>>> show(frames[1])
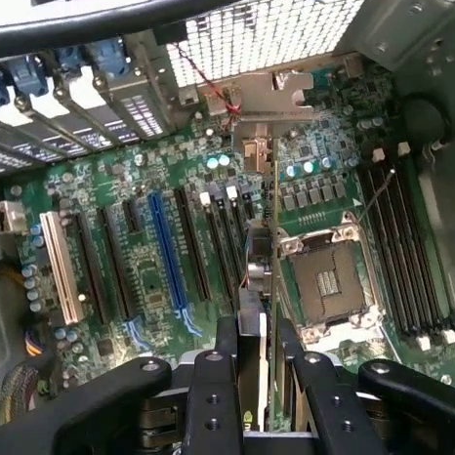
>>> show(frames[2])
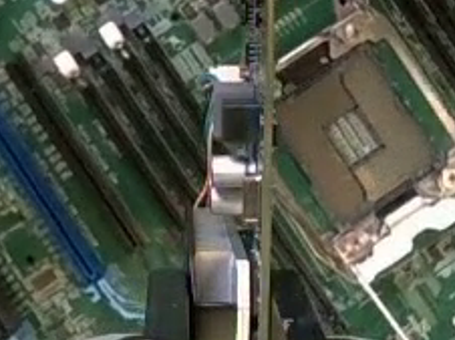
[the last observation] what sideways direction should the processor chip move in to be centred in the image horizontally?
left
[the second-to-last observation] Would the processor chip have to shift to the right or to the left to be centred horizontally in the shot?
left
